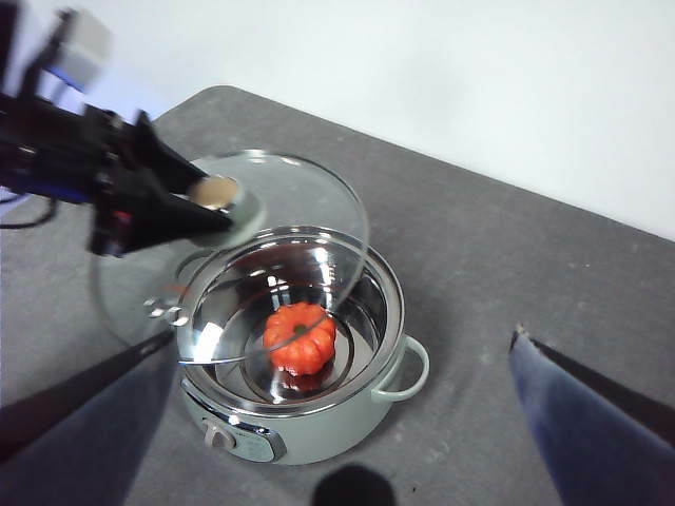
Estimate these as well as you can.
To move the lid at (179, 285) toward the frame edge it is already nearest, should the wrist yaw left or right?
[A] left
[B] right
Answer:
[B]
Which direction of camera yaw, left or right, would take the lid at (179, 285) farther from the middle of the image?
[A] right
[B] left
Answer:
[A]
